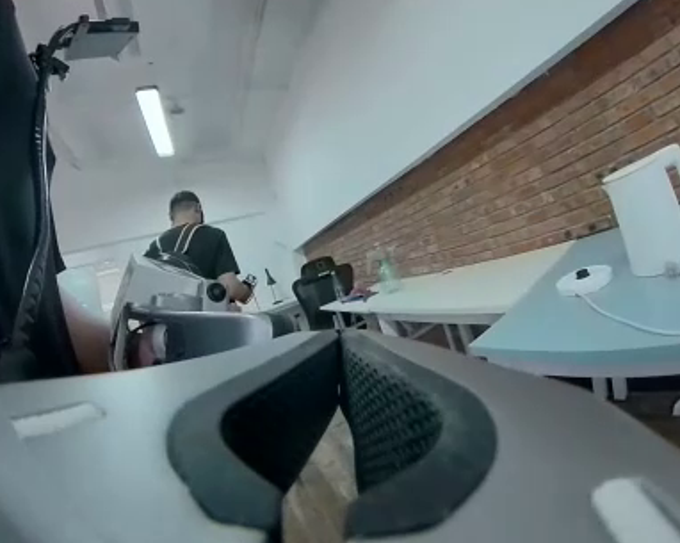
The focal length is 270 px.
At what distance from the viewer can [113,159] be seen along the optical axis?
2.94m

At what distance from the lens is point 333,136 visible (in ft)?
6.53

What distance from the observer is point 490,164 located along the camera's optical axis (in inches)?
43.46

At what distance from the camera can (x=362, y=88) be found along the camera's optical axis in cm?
148.5

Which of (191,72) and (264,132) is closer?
(191,72)

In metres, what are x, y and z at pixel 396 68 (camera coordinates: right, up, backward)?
(0.315, 1.108, -1.187)

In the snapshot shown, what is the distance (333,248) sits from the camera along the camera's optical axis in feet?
9.64

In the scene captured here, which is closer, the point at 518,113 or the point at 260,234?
the point at 518,113

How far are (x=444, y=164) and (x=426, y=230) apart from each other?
1.453 ft

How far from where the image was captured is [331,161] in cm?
215.1

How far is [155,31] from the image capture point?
1.08 metres

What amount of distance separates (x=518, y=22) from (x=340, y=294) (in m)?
1.86

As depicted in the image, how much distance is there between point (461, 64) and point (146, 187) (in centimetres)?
406.9

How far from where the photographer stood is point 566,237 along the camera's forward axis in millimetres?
915

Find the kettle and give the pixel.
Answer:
(657, 212)

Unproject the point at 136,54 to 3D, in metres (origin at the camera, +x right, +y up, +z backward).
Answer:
(-1.450, 1.379, -1.189)

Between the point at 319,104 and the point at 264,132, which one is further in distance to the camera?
the point at 264,132

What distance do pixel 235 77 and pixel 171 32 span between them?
108.5cm
